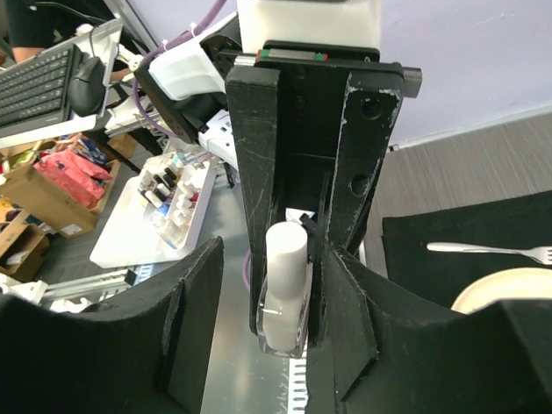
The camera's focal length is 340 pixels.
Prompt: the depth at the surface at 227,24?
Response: 27.6cm

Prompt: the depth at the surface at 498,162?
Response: 58.2cm

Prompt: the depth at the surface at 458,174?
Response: 59.9cm

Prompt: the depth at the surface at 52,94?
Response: 58.5cm

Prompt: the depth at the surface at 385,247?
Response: 55.7cm

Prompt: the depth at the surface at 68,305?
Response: 76.9cm

